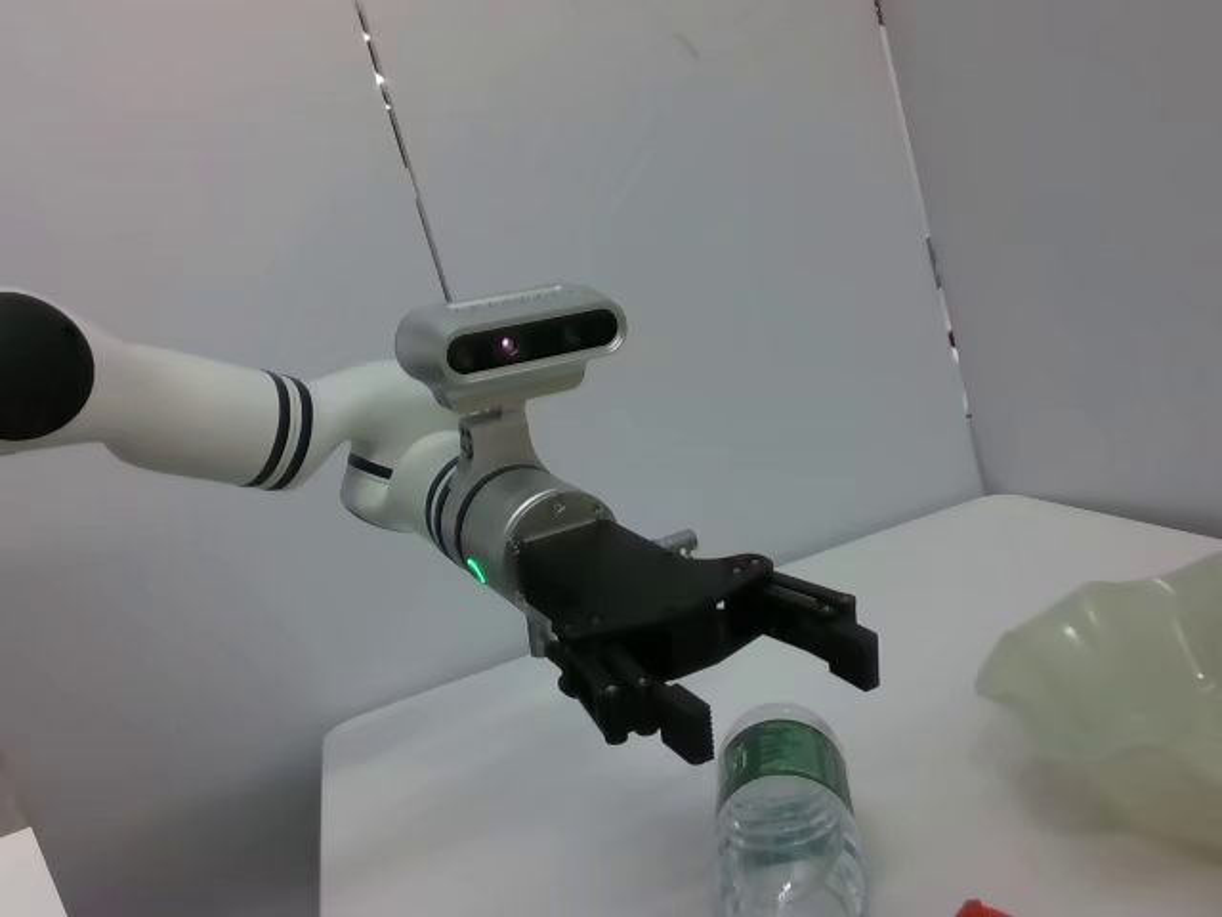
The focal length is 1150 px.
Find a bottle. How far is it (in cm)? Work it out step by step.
Location: (791, 860)
Opposite edges: (718, 810), (850, 810)
Apparent size = 850 - 718 = 132 px
Real size ≈ 5.5 cm
Depth = focal length × real size / apparent size = 1150 × 5.5 / 132 = 47.9 cm
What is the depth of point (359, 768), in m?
0.77
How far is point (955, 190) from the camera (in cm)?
94.0
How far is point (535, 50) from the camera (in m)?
0.89
